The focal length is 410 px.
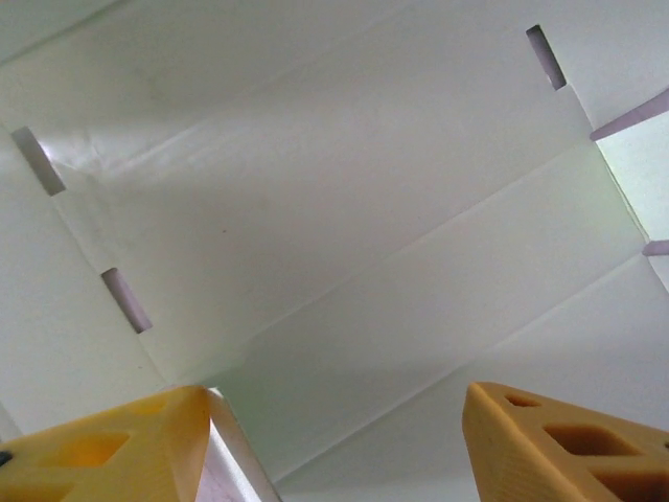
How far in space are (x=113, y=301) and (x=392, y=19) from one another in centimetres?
11.9

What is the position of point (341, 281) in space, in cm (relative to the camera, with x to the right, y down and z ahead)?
(0.3, 0.9, 12.3)

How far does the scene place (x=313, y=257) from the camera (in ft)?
0.40

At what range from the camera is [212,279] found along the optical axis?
0.12 m

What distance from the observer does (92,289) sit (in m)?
0.12

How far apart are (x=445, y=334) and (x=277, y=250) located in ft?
0.19

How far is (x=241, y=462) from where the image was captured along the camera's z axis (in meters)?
0.12

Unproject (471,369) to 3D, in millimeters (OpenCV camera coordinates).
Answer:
(43, 36, 124)

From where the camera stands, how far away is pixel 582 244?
0.419 feet

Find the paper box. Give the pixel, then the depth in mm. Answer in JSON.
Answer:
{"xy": [345, 209], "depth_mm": 123}

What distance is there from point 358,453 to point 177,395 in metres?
0.06

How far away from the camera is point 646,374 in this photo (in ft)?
0.42

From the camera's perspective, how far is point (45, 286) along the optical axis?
117mm

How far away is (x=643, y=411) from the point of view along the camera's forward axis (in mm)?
127

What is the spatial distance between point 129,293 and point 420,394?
0.299 feet
